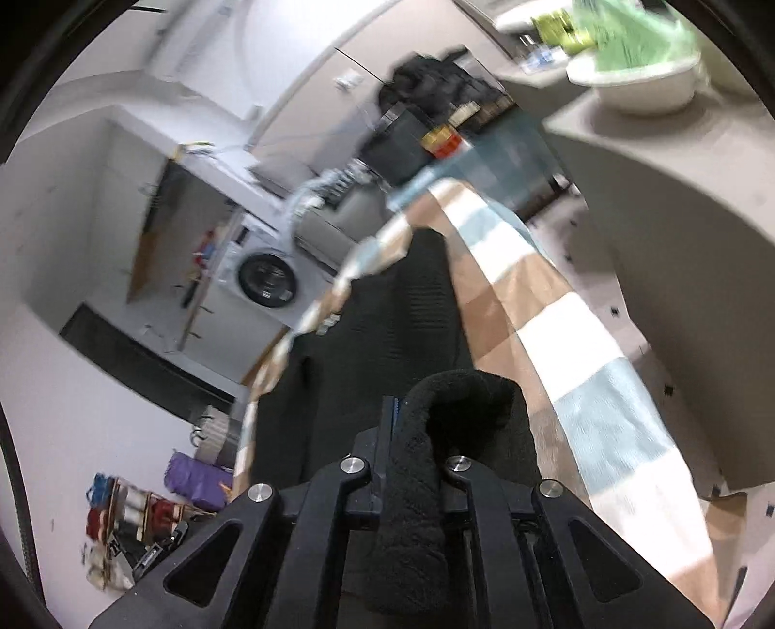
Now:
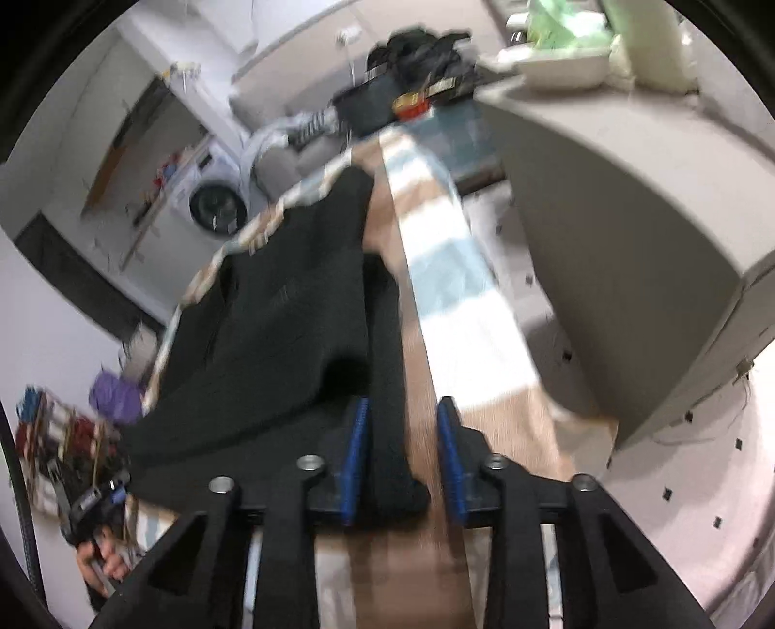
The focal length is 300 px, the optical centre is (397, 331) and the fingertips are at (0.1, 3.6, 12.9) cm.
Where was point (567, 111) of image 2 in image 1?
[672, 144]
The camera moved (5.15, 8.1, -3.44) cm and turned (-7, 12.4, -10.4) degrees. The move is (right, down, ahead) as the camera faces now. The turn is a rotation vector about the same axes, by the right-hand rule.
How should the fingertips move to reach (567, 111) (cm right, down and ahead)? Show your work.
In image 1: (672, 144)
Lens distortion: too large to triangulate
Estimated depth ≈ 16.6 cm
Right of the camera ≈ 14.1 cm
Down from the camera ≈ -18.3 cm
Offset = (right, down, depth) − fingertips = (14.1, -18.3, 16.6) − (0.1, 3.6, 12.9) = (14.0, -21.9, 3.7) cm
If I closed now, would that point be between the fingertips? no
